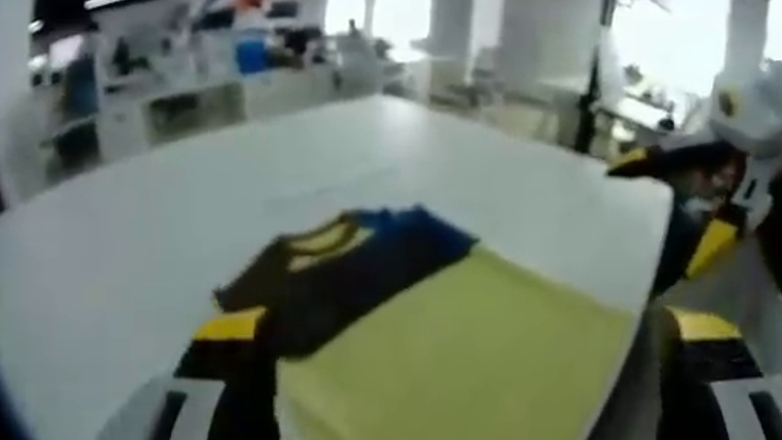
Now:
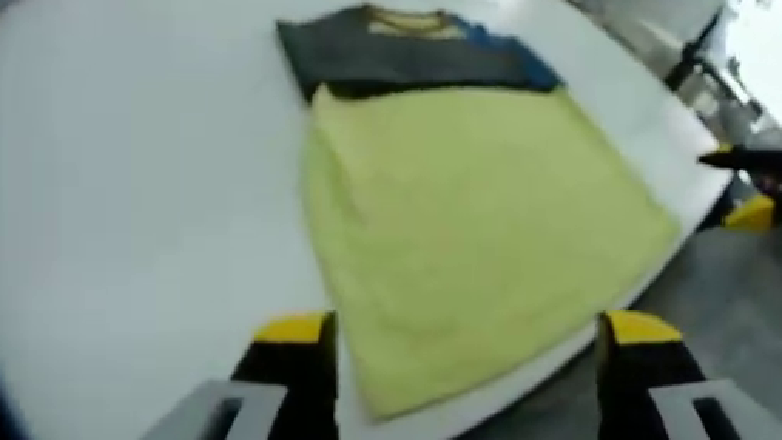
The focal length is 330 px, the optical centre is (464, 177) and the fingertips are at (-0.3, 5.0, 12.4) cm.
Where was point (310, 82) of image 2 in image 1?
[268, 363]
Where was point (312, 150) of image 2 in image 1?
[300, 427]
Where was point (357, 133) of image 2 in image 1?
[324, 392]
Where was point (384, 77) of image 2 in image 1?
[323, 327]
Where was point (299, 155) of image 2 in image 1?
[295, 438]
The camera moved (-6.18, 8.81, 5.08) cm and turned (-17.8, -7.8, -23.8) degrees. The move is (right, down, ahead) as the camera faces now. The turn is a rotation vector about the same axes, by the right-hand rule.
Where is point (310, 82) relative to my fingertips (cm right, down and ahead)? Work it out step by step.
Match in image 1: (268, 363)
Lens distortion: too large to triangulate
Depth by eye ≈ 25.1 cm
Right of the camera ≈ -13.1 cm
Down from the camera ≈ -8.1 cm
From the fingertips = (right, down, depth) - fingertips = (-13.1, -8.1, 25.1) - (-0.3, 5.0, 12.4) = (-12.8, -13.1, 12.7) cm
Is that point where the fingertips would close? no
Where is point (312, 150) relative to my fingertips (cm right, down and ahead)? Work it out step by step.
Match in image 1: (300, 427)
Lens distortion: too large to triangulate
Depth by eye ≈ 21.4 cm
Right of the camera ≈ -10.7 cm
Down from the camera ≈ -1.9 cm
From the fingertips = (right, down, depth) - fingertips = (-10.7, -1.9, 21.4) - (-0.3, 5.0, 12.4) = (-10.4, -6.9, 9.0) cm
Is that point where the fingertips would close? no
